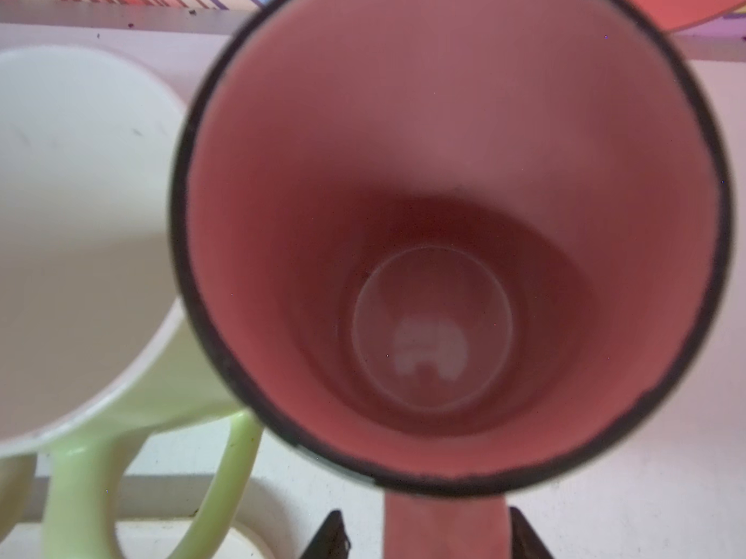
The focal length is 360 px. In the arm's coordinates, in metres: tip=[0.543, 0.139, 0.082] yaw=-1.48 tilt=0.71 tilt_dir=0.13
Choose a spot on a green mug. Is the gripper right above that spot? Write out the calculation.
Green mug: pixel (32, 235)
Going straight down, the gripper lands at: (412, 528)
Error right in the picture ≈ -0.106 m
Error up in the picture ≈ 0.074 m
Picture right, in the arm's axes = (cos(yaw), sin(yaw)) = (cos(-1.48), sin(-1.48)) = (0.091, -0.996)
Picture up, in the arm's axes = (-sin(yaw), cos(yaw)) = (0.996, 0.091)
Move = error right × picture right + error up × picture up = -0.106 × (0.091, -0.996) + 0.074 × (0.996, 0.091) = (0.064, 0.112) m
Target = tip + move = (0.543, 0.139) + (0.064, 0.112) = (0.607, 0.251) m
Distance to move = √(0.064² + 0.112²) = 0.129 m
Lined up (within 0.02 m)? 0.129 ≥ 0.02, so no
